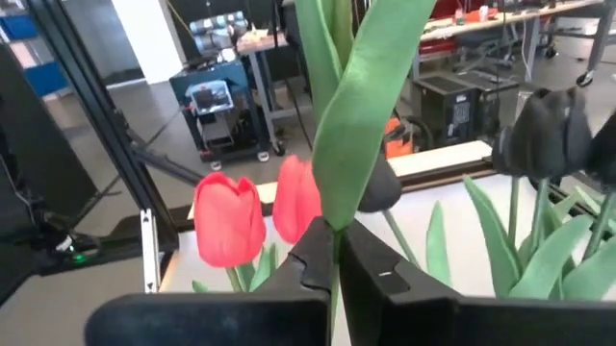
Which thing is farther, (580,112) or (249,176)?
(249,176)

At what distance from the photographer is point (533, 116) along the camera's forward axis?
0.498 ft

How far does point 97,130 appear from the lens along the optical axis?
0.497 m

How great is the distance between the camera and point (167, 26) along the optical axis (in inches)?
168.06

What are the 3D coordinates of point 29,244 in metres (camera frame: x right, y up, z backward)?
(-0.545, -0.136, -0.597)

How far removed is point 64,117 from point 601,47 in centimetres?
552.3

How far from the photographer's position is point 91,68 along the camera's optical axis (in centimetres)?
46.0

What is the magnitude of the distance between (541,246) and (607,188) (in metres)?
0.042

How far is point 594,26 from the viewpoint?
9.427ft

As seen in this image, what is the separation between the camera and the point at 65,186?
95.51 inches

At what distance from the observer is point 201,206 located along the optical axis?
148 mm

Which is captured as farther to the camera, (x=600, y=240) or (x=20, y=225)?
(x=20, y=225)

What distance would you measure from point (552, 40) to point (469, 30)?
5.681ft

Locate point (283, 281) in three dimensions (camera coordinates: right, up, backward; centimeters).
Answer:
(-0.5, -2.1, -6.2)

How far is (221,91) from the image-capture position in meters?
2.371

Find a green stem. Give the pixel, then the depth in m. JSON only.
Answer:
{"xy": [371, 106], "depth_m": 0.091}

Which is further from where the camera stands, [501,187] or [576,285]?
[501,187]

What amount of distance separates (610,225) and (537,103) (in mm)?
75
